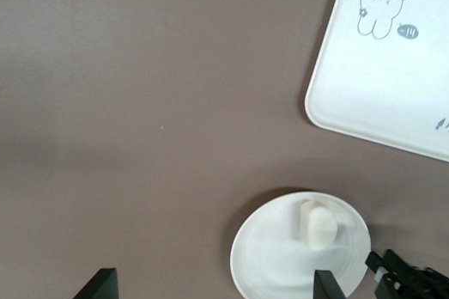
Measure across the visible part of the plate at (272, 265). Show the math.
Actual size ≈ 20.0 cm
Edges: (236, 287), (362, 219)
Size in pixels = √((362 − 236)² + (287 − 219)²) = 143 px
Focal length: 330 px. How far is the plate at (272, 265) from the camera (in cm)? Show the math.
Depth = focal length × actual size ÷ size in pixels = 330 × 20.0 ÷ 143 = 46.2 cm
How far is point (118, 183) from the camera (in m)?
0.440
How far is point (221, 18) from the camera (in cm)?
39.3
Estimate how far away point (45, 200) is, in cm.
44.0
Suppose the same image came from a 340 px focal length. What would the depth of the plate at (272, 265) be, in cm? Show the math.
Depth = focal length × actual size ÷ size in pixels = 340 × 20.0 ÷ 143 = 47.6 cm
